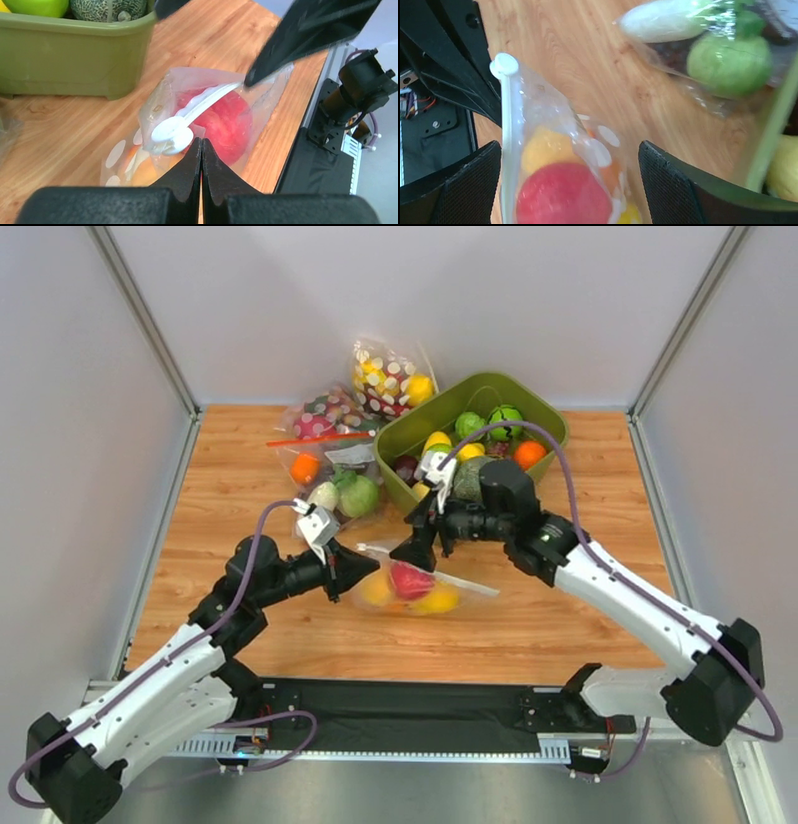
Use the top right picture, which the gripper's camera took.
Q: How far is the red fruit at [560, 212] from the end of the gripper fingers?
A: about 5.3 centimeters
